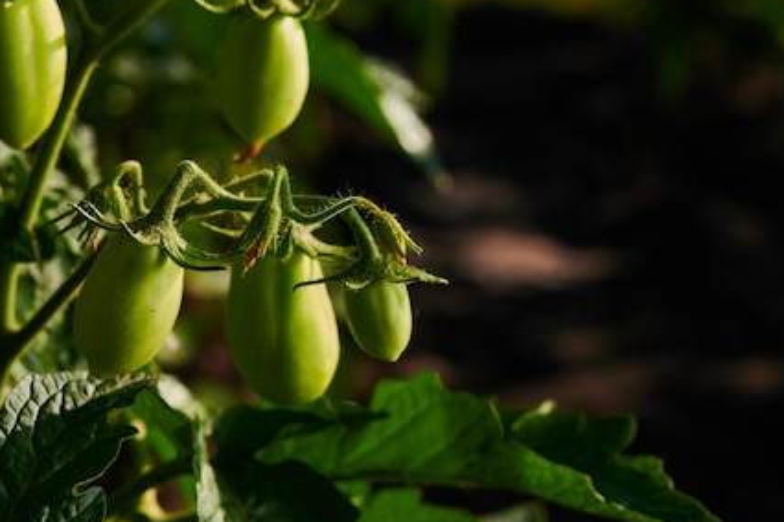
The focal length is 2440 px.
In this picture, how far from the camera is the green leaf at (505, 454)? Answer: 80.2 cm
